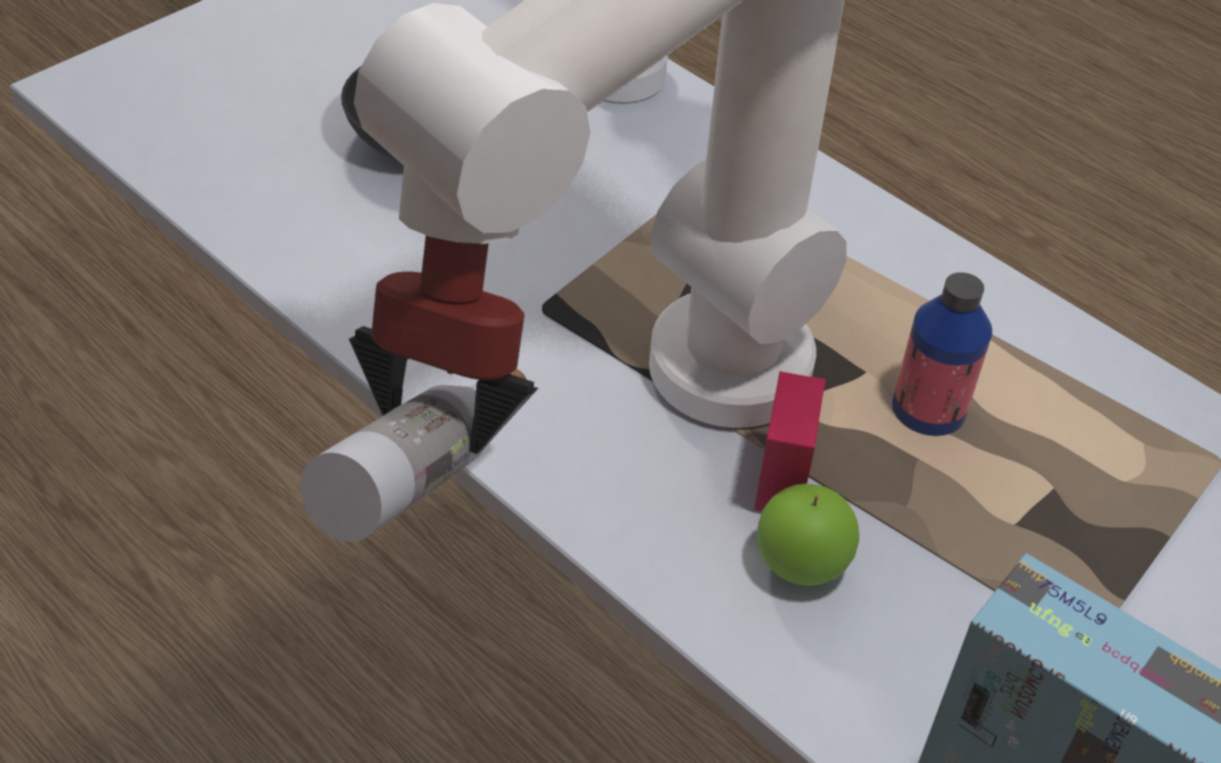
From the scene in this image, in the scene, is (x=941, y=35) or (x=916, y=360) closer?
(x=916, y=360)

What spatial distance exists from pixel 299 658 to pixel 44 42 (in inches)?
59.17

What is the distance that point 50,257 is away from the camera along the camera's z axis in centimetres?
254.6

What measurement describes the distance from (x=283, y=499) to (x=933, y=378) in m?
1.247

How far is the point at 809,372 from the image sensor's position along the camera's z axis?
4.145 feet

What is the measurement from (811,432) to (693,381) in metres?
0.133

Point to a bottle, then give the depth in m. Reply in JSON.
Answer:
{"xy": [943, 359], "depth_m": 1.202}

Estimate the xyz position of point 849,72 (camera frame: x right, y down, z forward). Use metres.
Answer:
(0.459, -0.593, 3.005)

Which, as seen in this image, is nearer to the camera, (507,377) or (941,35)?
(507,377)

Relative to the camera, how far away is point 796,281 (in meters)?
1.169

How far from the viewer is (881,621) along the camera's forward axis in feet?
3.743

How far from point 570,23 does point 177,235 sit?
593mm

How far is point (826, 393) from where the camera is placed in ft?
4.238

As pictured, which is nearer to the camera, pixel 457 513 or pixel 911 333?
pixel 911 333

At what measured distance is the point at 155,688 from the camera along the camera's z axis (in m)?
2.004

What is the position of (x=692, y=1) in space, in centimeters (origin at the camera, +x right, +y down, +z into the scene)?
(5.0, -23.3, 95.7)

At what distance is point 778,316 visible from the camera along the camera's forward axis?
1.184 meters

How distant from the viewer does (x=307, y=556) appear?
2158mm
